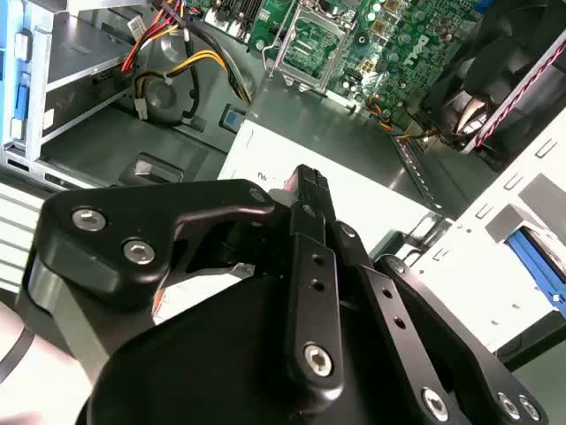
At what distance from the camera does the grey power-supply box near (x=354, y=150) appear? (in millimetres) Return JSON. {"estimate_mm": 242}
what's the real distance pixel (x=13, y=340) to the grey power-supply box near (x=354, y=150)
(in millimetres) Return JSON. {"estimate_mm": 428}
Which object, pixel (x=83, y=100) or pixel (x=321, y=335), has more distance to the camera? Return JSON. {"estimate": "pixel (x=83, y=100)"}
